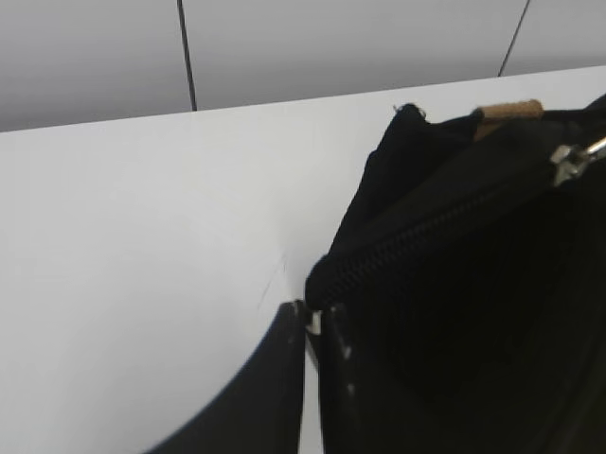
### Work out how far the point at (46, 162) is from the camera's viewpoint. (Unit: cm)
roughly 44.1 centimeters

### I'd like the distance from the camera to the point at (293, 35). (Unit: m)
roughly 0.516 meters

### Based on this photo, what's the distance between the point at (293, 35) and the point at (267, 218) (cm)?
roughly 23.0 centimeters

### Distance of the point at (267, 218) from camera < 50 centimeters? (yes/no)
yes

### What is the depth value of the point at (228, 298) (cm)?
roughly 34.9 centimeters

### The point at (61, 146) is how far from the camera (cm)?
roughly 46.2 centimeters

